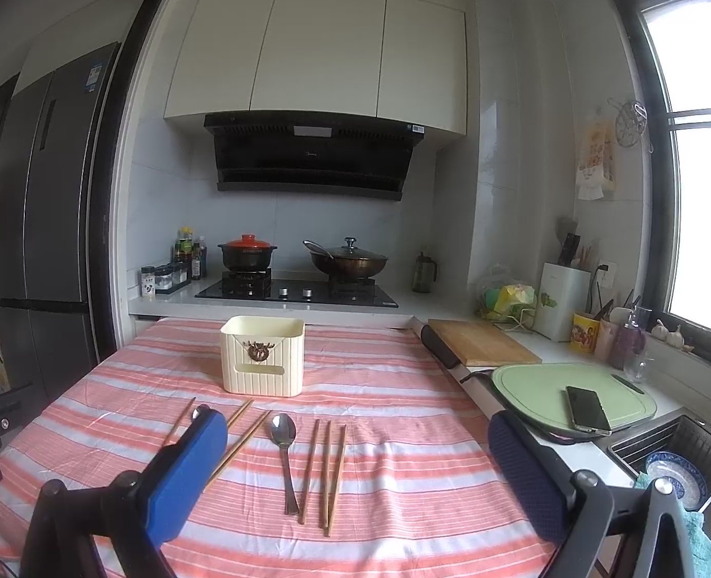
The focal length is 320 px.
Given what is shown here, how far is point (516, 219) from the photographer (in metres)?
1.10

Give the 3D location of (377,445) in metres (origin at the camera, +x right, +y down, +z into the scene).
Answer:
(0.034, 0.243, 0.451)

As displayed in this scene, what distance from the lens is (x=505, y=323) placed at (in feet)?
3.28

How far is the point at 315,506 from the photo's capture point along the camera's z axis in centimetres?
31.9

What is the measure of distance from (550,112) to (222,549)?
145.2cm

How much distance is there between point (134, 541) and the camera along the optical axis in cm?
4.2

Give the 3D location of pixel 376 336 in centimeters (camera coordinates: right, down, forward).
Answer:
(6.3, 14.4, 96.4)

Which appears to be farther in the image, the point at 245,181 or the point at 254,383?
the point at 245,181

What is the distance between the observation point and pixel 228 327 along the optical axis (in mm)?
600

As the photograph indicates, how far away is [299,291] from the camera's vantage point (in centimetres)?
123.6

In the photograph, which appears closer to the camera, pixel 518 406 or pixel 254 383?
pixel 518 406

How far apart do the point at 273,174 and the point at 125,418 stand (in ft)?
3.90

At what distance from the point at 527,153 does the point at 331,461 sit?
1.21m

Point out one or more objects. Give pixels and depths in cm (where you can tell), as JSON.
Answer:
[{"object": "sink", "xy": [707, 449]}, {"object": "wooden board", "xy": [481, 349], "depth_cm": 70.9}, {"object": "phone", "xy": [588, 408], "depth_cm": 42.0}, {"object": "green cutting board", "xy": [542, 391], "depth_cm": 50.5}]

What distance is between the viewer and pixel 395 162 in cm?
133.8

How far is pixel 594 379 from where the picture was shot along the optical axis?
56.0cm

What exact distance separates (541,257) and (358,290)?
0.71 m

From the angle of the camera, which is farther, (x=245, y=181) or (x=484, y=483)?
(x=245, y=181)
